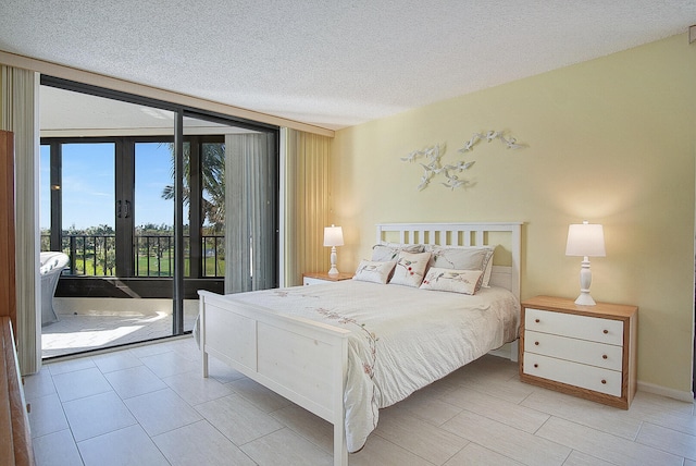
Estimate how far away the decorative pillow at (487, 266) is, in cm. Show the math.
Edges: (489, 246), (486, 287)
Physical size ≈ 37.8 cm
Size in the image = √((489 - 486)² + (287 - 246)²) = 41 px
Focal length ≈ 390 px
Distance from the camera = focal length · physical size / size in the image = 390 · 37.8 / 41 = 359.6 cm
